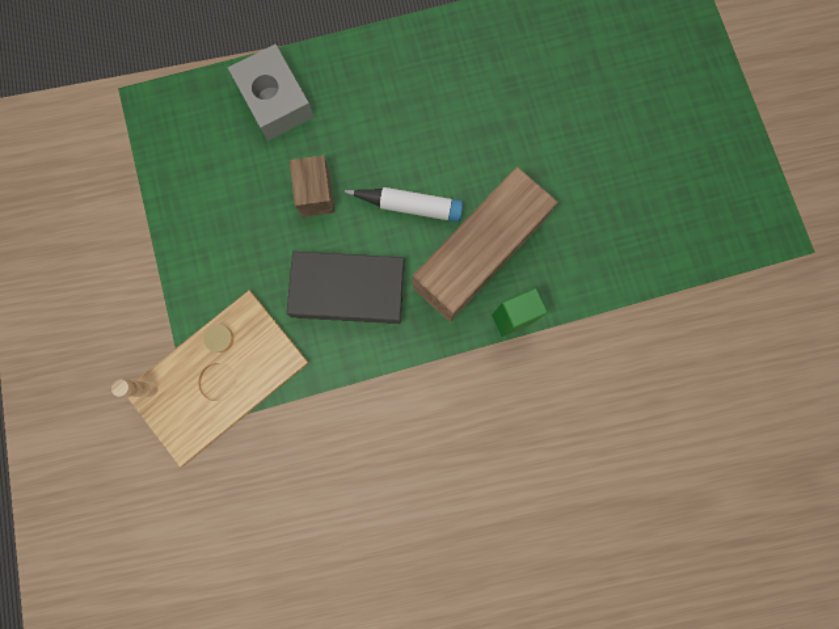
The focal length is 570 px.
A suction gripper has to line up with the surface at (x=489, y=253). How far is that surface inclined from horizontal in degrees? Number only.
0
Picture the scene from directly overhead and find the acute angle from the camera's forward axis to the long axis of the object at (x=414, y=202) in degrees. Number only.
80
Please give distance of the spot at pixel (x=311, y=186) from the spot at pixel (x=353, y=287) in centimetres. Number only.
9
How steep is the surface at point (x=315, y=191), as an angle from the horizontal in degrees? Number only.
0
